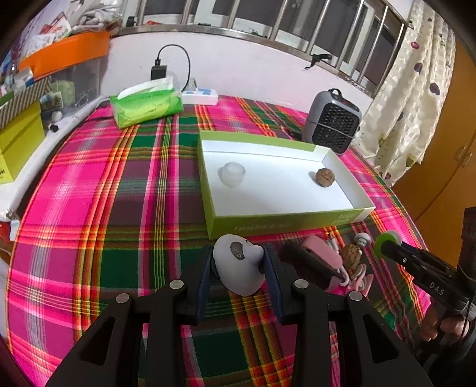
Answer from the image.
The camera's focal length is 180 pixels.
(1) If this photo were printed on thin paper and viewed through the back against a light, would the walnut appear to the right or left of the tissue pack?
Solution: left
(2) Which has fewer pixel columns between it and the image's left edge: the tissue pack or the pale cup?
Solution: the tissue pack
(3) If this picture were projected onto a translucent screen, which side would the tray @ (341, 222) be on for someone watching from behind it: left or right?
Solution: left
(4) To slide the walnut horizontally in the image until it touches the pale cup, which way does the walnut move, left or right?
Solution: left
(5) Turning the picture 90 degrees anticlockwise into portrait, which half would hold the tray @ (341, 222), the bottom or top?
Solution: top
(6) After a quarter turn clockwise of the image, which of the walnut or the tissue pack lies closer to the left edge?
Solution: the walnut
